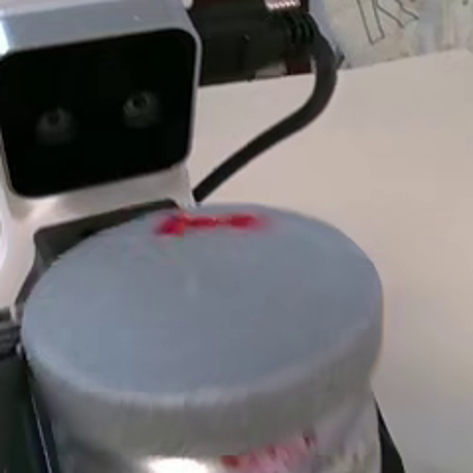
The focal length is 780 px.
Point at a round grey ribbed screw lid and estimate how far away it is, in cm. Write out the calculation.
Position in the image: (200, 331)
Edge pixels: (22, 330), (380, 330)
Apparent span = 380 - 22 = 358 px
Actual span: about 4.7 cm
Depth = focal length * actual span / apparent span = 780 * 4.7 / 358 = 10.2 cm
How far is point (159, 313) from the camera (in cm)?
10.2
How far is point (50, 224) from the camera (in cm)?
18.1
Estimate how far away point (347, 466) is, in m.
0.105
